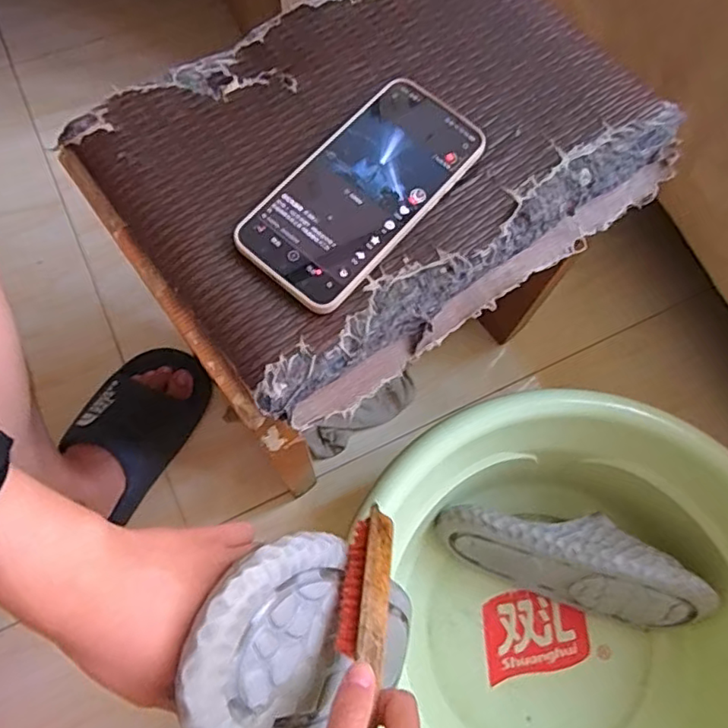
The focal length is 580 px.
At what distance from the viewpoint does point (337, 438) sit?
2.375ft

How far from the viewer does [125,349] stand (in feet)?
2.571

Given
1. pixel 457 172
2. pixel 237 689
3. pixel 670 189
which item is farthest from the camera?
pixel 670 189

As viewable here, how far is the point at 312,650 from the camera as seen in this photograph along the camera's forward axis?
1.138 feet

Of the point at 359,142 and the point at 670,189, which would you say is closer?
the point at 359,142

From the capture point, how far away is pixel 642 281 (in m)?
0.850

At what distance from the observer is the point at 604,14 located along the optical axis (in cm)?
66.4

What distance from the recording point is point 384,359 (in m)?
0.375

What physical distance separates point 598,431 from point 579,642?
261mm

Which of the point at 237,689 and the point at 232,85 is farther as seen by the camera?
the point at 232,85

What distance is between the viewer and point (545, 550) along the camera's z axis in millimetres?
593

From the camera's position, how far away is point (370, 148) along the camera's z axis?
1.219 feet

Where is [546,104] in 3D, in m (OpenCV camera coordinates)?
(0.126, -0.180, 0.399)

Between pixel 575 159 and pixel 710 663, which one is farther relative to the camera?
pixel 710 663

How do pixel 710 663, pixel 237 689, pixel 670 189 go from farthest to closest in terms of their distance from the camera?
pixel 670 189
pixel 710 663
pixel 237 689

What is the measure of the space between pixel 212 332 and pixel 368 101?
187 millimetres

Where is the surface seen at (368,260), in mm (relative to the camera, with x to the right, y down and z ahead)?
(3, -62, 347)

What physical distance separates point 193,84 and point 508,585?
2.002ft

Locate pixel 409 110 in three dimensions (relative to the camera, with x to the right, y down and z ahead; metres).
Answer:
(0.030, -0.168, 0.382)

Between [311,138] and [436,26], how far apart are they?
13.8cm

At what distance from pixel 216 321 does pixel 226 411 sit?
1.385 ft

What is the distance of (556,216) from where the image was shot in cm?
38.9
